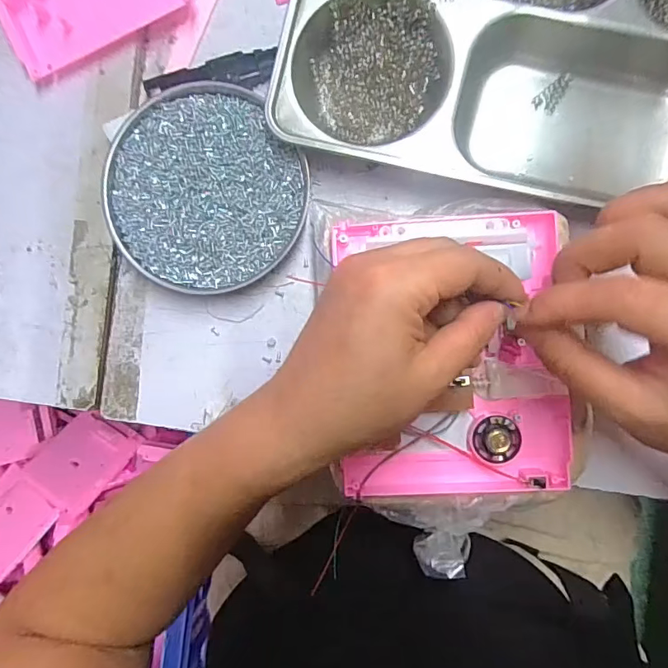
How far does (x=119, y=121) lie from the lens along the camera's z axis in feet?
1.07

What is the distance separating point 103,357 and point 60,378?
0.03 m

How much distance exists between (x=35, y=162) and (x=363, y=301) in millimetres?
284

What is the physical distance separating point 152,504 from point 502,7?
351 millimetres

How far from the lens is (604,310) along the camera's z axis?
0.18m

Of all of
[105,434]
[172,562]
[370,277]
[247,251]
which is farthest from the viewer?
[105,434]

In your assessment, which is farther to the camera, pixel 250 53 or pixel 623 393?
pixel 250 53

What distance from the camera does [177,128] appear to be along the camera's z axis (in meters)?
0.32

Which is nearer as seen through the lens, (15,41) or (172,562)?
(172,562)

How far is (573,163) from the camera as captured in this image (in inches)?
12.55

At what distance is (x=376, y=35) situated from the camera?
30.4 cm

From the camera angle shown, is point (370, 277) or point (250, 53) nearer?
point (370, 277)

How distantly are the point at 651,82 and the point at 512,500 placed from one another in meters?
0.28

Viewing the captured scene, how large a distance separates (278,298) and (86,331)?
0.454ft

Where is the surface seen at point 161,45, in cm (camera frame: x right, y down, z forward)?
(-12.2, -20.3, 33.9)

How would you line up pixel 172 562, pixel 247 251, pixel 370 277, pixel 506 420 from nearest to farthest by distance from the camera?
pixel 370 277 < pixel 172 562 < pixel 506 420 < pixel 247 251

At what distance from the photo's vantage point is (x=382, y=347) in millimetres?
195

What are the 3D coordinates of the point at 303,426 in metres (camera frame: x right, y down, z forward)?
(-0.013, 0.040, 0.209)

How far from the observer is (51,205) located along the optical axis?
1.112 feet

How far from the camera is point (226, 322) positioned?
1.116ft

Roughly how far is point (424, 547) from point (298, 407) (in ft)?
0.54

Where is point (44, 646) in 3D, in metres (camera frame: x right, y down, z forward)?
(-0.146, 0.157, 0.242)

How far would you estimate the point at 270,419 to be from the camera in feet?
0.72
